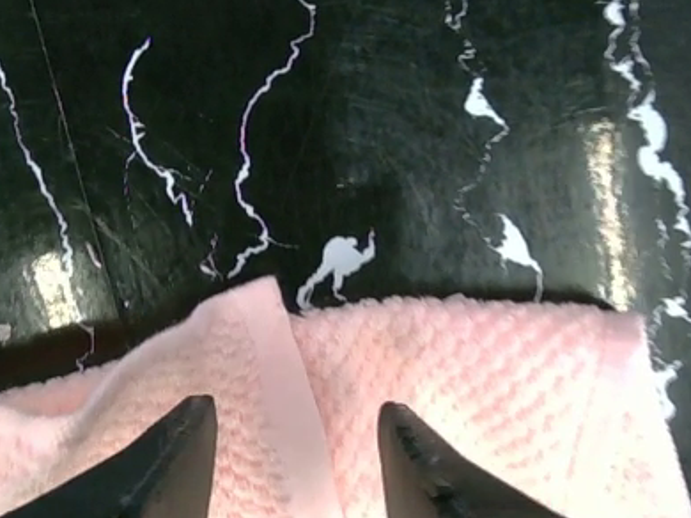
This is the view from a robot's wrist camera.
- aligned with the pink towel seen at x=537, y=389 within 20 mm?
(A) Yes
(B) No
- B
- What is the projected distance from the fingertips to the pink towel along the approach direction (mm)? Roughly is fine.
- 13 mm
